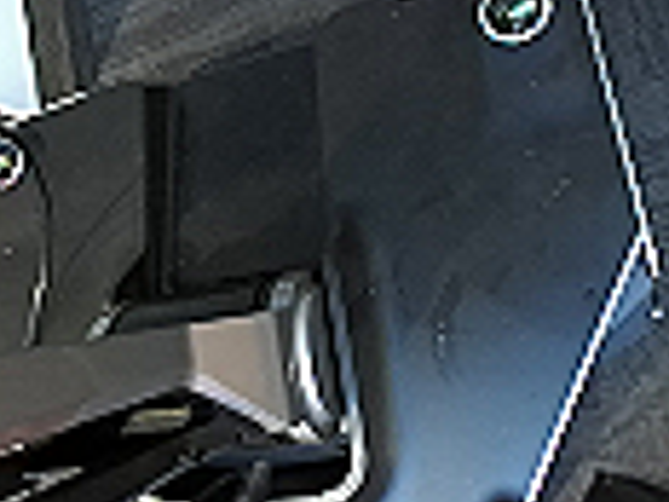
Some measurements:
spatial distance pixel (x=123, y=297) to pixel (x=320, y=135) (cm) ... 24
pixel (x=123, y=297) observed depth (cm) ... 47
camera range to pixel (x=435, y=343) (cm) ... 39
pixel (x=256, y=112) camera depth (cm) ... 53
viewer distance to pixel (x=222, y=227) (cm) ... 51
